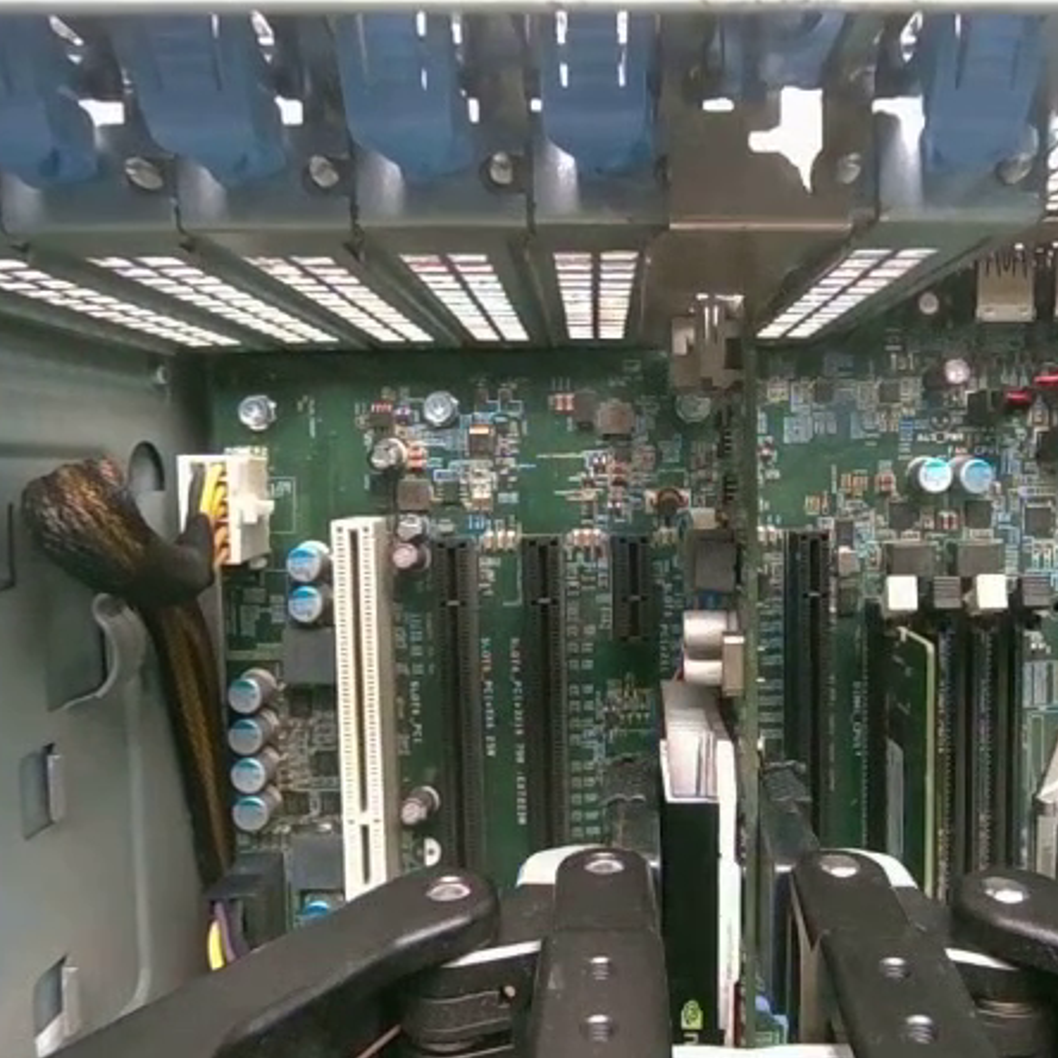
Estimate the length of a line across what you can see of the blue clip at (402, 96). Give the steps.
Actual span ≈ 1.2 cm
Edges: (346, 108), (458, 85)
Apparent span = √((458 - 346)² + (108 - 85)²) = 114 px
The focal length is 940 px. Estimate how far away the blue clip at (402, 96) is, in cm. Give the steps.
Depth = focal length · actual span / apparent span = 940 · 1.2 / 114 = 9.9 cm
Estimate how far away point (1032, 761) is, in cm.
22.8
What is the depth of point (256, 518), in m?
0.20
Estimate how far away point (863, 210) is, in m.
0.11
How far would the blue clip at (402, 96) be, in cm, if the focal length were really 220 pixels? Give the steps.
Depth = focal length · actual span / apparent span = 220 · 1.2 / 114 = 2.3 cm
